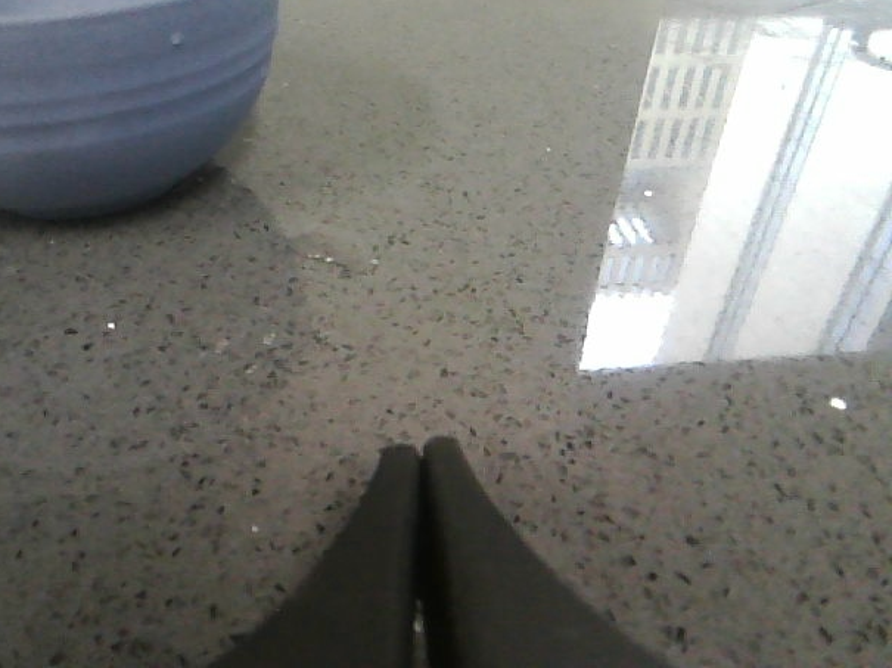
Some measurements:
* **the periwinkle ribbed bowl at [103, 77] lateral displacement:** 76 mm left
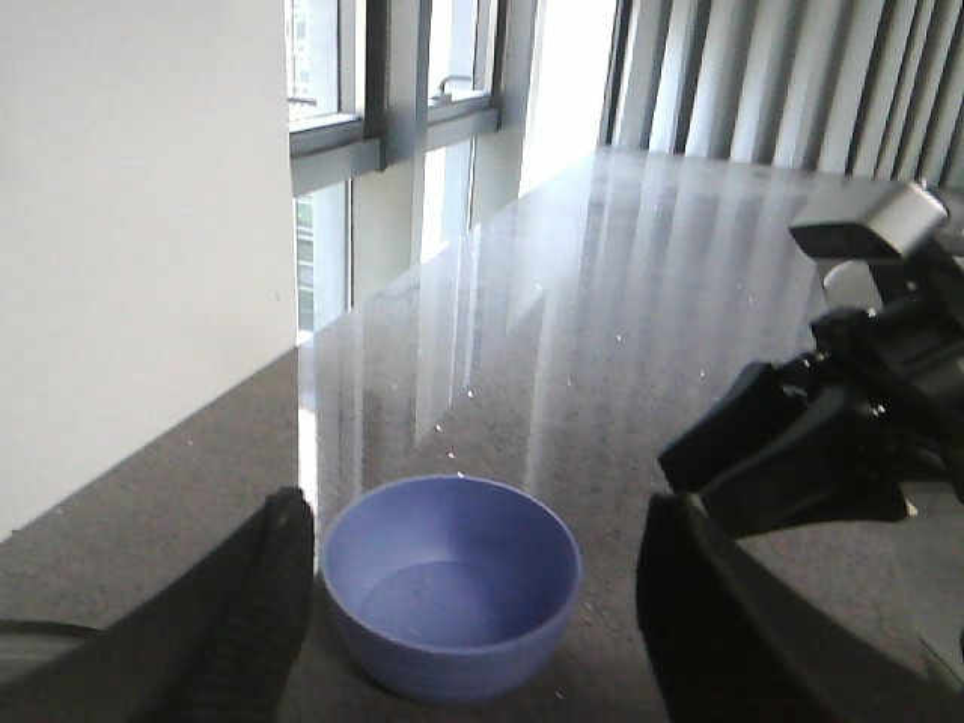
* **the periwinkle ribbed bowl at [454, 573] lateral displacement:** 14 mm left
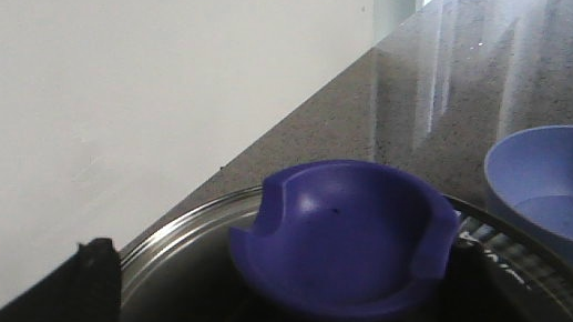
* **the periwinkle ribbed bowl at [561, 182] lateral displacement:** 222 mm right
